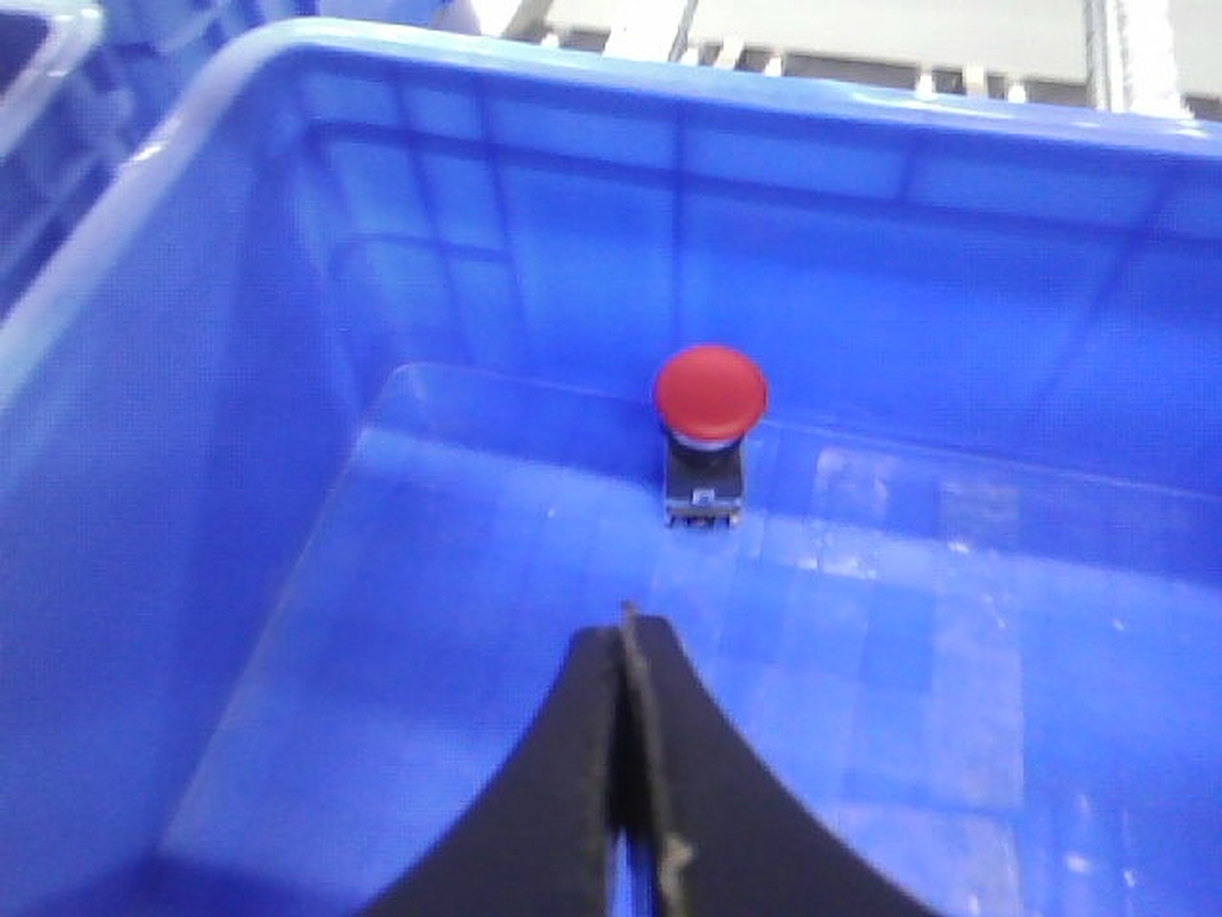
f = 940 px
Of left or right, which half of the picture lacks the part of the large blue ribbed plastic crate @ [333, 440]?
Options: right | left
-> right
If this photo were rotated 360 degrees, which side would the large blue ribbed plastic crate @ [333, 440] be on, right or left?
Options: right | left
-> left
